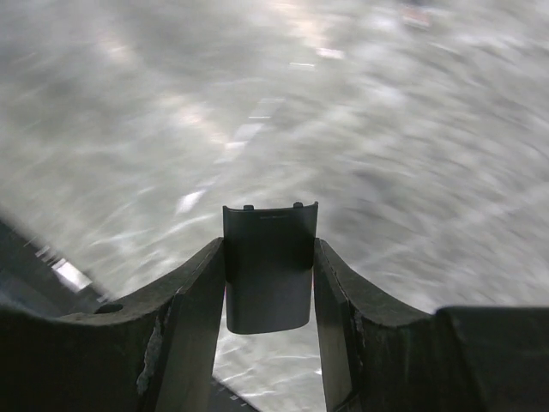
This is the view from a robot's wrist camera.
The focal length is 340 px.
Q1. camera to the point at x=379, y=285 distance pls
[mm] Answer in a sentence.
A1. Looking through the camera, the point at x=379, y=285 is about 252 millimeters away.

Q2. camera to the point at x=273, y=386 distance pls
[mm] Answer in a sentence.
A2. Looking through the camera, the point at x=273, y=386 is about 291 millimeters away.

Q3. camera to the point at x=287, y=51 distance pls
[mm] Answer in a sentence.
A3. Looking through the camera, the point at x=287, y=51 is about 210 millimeters away.

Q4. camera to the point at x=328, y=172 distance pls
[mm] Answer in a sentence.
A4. Looking through the camera, the point at x=328, y=172 is about 230 millimeters away.

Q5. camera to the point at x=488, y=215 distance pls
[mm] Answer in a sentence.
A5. Looking through the camera, the point at x=488, y=215 is about 227 millimeters away.

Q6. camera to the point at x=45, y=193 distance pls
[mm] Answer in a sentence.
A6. Looking through the camera, the point at x=45, y=193 is about 259 millimeters away.

